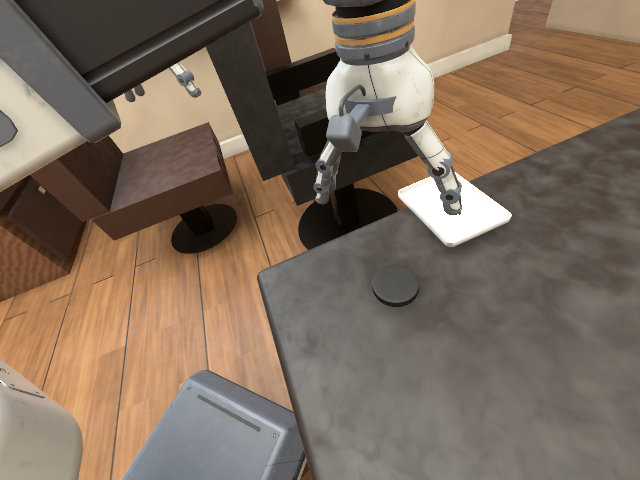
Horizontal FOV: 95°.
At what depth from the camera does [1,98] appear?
0.359ft

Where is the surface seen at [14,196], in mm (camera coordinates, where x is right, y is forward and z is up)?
(-1780, 1703, 253)

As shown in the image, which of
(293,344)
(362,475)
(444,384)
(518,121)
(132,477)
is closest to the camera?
(362,475)

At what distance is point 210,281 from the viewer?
1579mm

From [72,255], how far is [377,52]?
244.6cm

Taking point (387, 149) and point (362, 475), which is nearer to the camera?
point (362, 475)

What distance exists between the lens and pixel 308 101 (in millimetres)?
1265

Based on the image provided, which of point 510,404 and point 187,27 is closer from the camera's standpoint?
point 187,27

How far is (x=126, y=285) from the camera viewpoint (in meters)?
1.691

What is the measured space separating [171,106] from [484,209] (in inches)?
90.75

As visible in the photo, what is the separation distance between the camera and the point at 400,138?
1.060 meters

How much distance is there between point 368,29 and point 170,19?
127mm

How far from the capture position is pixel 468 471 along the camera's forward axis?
0.293 metres

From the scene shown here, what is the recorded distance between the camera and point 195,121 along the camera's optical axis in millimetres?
2244

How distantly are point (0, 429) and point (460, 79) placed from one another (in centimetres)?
314.0

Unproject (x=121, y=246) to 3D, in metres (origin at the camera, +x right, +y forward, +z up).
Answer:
(-1.322, 1.947, -0.043)

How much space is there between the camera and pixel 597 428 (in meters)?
0.294

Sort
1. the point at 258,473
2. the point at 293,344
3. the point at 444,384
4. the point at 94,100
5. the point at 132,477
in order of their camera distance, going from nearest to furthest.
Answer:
the point at 94,100 < the point at 444,384 < the point at 293,344 < the point at 258,473 < the point at 132,477

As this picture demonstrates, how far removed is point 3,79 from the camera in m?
0.107

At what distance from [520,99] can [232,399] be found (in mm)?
2619

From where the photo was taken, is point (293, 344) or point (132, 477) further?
point (132, 477)

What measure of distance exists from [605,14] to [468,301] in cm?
358.2

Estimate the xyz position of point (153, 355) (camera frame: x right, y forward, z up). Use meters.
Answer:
(-0.769, 1.349, -0.533)
